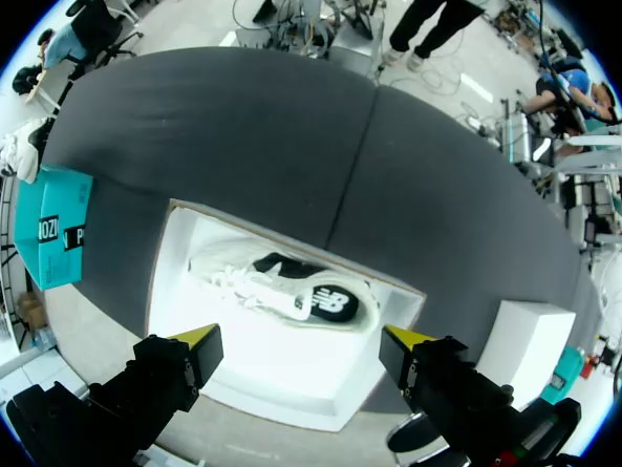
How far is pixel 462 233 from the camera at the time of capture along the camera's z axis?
37.2 cm

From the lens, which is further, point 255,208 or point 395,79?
point 395,79

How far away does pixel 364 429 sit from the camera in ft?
1.238

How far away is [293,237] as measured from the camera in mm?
363

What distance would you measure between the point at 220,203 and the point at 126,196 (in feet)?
0.797

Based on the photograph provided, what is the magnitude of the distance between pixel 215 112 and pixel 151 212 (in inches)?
9.10

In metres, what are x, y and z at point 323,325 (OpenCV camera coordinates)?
(0.018, 0.126, 0.285)

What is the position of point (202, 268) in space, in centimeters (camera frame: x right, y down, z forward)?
(-15.9, 5.0, 29.6)

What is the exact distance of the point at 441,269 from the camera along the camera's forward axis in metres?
0.372

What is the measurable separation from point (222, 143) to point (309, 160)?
0.162 metres

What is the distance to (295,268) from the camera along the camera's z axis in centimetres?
29.9

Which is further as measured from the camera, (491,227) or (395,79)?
(395,79)

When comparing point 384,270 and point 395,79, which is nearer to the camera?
point 384,270

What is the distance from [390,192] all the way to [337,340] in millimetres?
280

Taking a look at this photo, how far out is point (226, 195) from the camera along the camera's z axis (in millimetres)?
358

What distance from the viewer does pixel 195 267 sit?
0.984ft

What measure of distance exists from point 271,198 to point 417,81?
1473mm

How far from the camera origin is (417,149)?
366 millimetres

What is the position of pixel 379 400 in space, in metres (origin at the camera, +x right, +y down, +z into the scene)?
(0.159, 0.373, 0.378)

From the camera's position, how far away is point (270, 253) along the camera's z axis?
318 millimetres

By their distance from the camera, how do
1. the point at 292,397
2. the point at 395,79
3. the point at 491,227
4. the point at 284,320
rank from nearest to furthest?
1. the point at 284,320
2. the point at 292,397
3. the point at 491,227
4. the point at 395,79

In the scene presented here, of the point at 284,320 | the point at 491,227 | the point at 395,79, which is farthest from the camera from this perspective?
the point at 395,79

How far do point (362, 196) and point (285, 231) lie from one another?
0.463 feet
